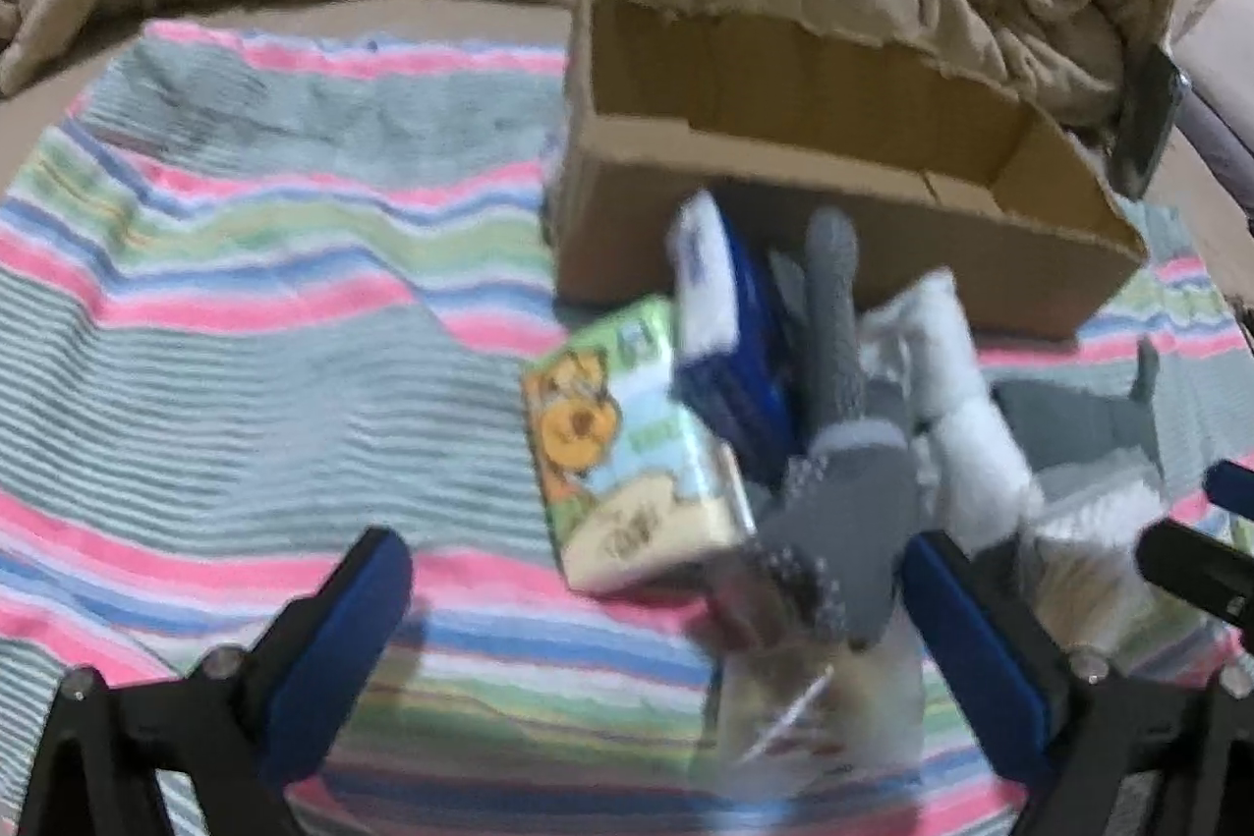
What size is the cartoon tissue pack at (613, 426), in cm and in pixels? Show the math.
Physical span ≈ 6.4 cm
Opposite edges: (578, 332), (668, 570)
Span in pixels = sqrt((668 - 578)^2 + (570 - 332)^2) = 254 px
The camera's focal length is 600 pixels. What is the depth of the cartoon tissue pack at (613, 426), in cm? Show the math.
Depth = focal length * physical span / span in pixels = 600 * 6.4 / 254 = 15.1 cm
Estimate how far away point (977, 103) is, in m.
0.265
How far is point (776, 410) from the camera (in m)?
0.151
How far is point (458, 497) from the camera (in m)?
0.152
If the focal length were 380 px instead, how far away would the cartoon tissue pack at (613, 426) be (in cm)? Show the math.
Depth = focal length * physical span / span in pixels = 380 * 6.4 / 254 = 9.6 cm
